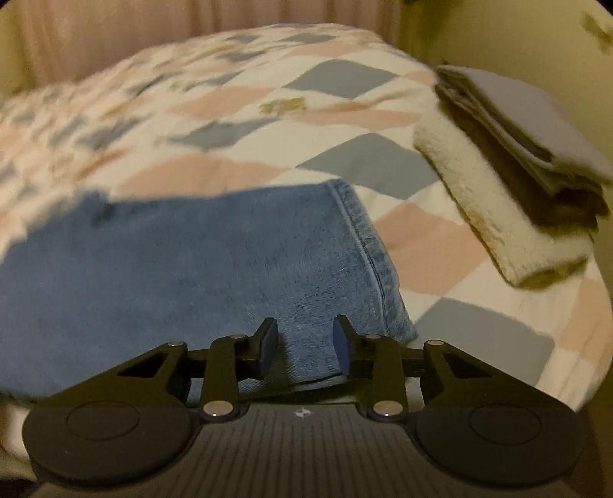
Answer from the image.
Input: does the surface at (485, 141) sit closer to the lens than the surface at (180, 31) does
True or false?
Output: True
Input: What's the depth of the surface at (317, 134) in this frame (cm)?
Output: 36.1
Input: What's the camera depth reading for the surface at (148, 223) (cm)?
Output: 23.2
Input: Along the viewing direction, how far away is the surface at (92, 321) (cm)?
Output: 18.0
